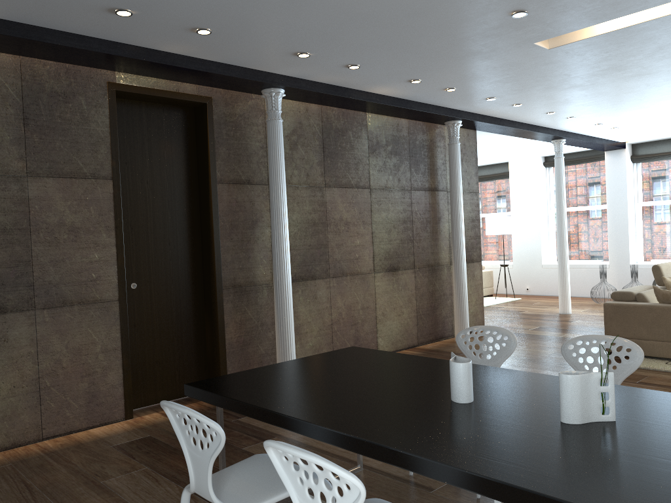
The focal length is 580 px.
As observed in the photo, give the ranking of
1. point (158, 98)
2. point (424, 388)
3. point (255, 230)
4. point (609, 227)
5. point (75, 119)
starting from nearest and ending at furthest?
point (424, 388) < point (75, 119) < point (158, 98) < point (255, 230) < point (609, 227)

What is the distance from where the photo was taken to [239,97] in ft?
18.6

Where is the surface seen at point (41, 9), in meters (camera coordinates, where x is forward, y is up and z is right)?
(3.75, 1.56, -1.90)

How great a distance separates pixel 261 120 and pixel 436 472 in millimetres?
4638

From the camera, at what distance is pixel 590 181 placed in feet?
39.3

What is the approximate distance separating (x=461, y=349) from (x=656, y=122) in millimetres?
7263

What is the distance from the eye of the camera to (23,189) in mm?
4337

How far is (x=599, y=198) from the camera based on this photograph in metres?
11.9

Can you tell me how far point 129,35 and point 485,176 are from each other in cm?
1060

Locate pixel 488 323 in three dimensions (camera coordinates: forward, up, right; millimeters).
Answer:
(9085, -1122, 2392)

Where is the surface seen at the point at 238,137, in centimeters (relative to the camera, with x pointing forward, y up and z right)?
(564, 110, -94)

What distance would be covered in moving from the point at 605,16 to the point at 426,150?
3.41 metres

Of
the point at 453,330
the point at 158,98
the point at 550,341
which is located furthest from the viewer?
the point at 453,330

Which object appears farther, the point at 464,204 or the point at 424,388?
the point at 464,204

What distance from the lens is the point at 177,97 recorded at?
5204 millimetres

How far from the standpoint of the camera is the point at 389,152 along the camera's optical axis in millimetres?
7134

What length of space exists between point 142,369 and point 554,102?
18.7ft

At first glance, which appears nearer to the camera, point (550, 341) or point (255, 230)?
point (255, 230)

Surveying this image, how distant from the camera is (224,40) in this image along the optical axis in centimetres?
449

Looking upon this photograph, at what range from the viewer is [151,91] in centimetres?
504

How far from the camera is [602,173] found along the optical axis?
11803mm

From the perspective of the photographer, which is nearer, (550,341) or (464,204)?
(550,341)

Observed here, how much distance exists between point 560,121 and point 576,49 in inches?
142
